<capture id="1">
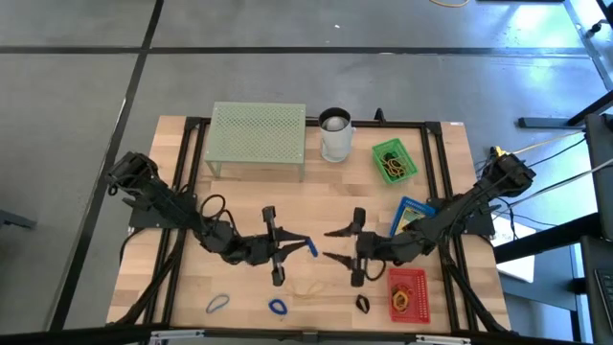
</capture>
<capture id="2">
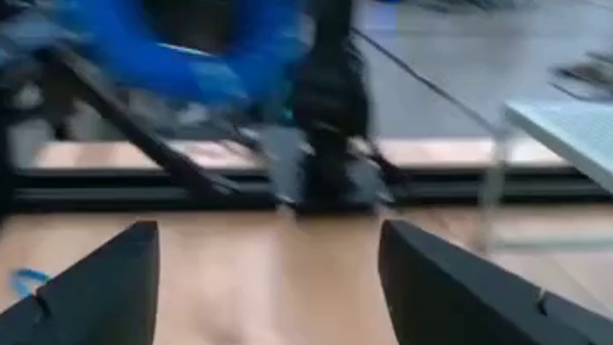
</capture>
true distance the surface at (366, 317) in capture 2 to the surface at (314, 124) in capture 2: 8 in
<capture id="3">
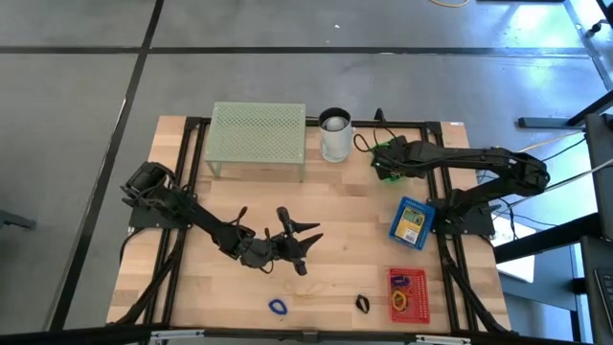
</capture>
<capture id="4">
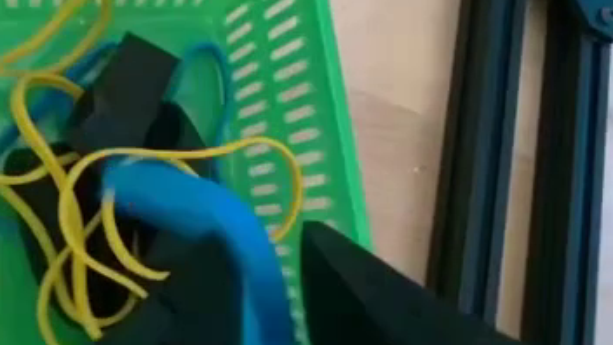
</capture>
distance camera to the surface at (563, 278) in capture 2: 22 in
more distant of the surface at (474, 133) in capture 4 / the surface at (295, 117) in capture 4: the surface at (474, 133) in capture 4
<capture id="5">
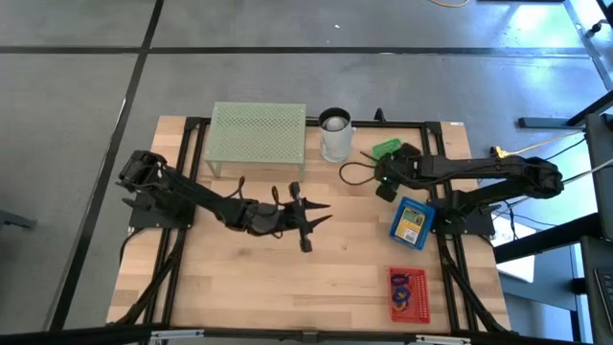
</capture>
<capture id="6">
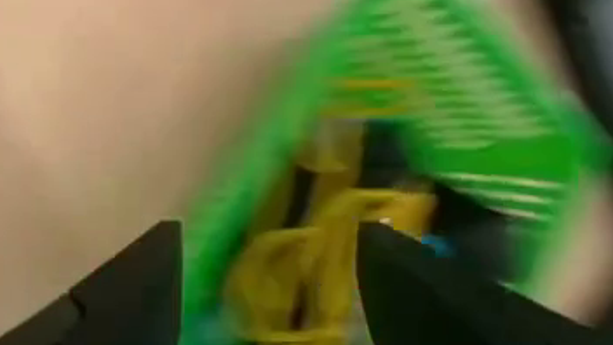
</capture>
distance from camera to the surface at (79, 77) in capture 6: 7 in
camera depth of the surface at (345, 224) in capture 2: 24 in
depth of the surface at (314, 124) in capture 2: 24 in
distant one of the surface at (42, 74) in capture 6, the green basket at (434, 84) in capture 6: the green basket at (434, 84) in capture 6
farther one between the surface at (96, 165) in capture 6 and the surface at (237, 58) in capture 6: the surface at (237, 58) in capture 6
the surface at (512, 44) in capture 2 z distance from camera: 196 in
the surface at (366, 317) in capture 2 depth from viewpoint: 19 in
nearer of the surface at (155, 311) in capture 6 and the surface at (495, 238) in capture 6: the surface at (155, 311) in capture 6
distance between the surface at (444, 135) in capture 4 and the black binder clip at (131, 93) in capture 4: 6 in
